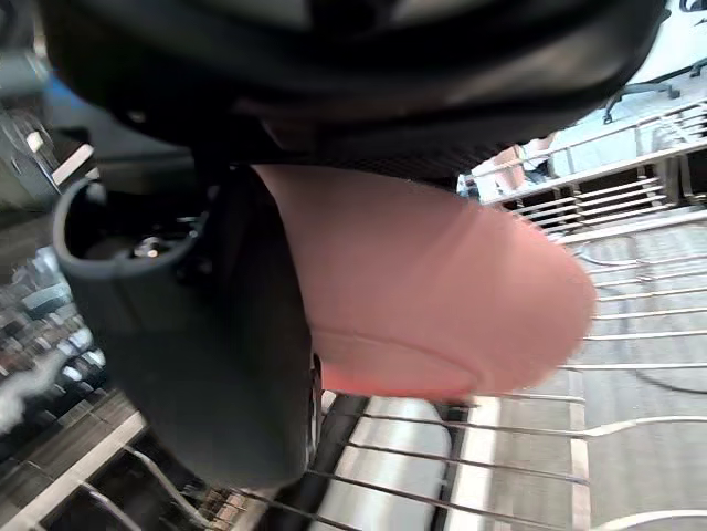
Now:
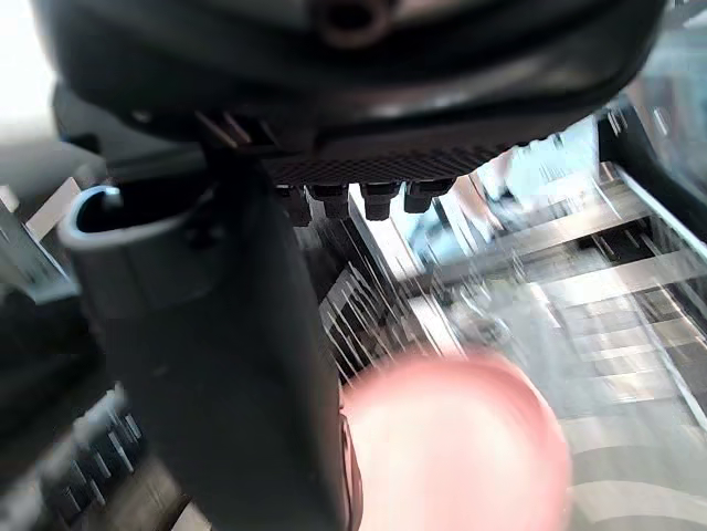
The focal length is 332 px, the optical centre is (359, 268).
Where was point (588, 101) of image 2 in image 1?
on the gripper
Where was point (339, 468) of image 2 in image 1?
on the gripper
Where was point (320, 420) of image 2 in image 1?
on the gripper
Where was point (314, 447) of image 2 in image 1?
on the gripper
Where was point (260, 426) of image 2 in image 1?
on the gripper
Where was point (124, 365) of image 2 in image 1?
on the gripper
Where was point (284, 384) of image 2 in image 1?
on the gripper
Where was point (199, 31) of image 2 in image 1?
on the gripper
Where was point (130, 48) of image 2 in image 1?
on the gripper
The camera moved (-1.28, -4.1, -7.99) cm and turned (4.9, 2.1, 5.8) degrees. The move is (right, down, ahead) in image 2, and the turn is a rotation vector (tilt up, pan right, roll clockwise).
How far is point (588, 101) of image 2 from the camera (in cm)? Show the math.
Same point in image 1: it moves with the camera, so can't triangulate
Depth by eye ≈ 5.1 cm
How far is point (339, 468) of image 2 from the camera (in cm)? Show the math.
Same point in image 1: it moves with the camera, so can't triangulate
Depth by eye ≈ 7.7 cm
